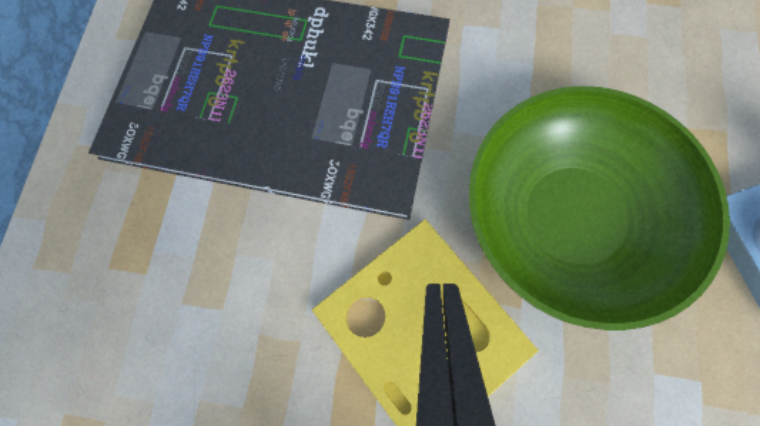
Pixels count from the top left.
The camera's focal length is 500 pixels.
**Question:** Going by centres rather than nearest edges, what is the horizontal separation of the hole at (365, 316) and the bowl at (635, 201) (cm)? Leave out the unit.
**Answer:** 14.5

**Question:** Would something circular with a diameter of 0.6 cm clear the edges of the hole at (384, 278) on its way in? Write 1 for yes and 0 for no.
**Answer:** 1

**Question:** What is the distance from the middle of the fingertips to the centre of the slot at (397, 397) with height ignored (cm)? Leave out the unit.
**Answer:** 4.4

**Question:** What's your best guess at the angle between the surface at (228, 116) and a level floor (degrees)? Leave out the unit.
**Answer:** 0

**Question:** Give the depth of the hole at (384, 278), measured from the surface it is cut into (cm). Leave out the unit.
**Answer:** 0.6

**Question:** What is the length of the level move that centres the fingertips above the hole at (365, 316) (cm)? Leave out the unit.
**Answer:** 3.4

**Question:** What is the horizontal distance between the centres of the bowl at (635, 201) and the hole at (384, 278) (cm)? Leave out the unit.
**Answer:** 12.7

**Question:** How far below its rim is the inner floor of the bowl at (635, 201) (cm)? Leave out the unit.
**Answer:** 3.4

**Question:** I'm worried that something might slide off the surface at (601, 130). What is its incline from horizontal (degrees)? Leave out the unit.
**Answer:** 36

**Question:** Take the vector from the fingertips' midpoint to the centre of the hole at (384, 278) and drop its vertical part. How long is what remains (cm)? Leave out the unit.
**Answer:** 3.3

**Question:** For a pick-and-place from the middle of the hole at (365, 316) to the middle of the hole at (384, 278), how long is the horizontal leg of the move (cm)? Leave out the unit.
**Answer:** 2.5

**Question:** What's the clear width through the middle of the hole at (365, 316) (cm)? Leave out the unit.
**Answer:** 2.3

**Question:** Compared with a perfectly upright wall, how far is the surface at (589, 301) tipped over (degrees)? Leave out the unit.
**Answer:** 53

